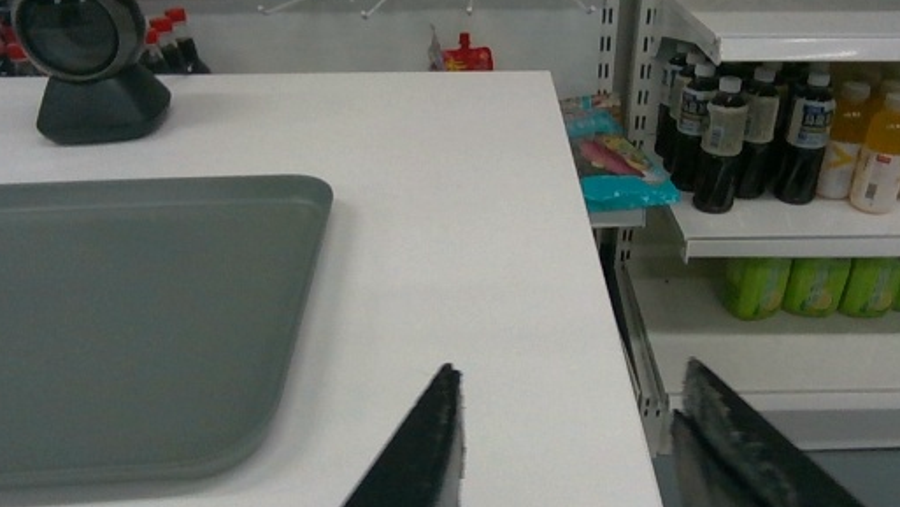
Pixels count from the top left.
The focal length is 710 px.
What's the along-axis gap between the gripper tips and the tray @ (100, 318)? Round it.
Around 0.22 metres
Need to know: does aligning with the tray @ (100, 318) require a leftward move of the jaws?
Yes
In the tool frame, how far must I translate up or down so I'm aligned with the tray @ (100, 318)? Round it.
0.17 metres down
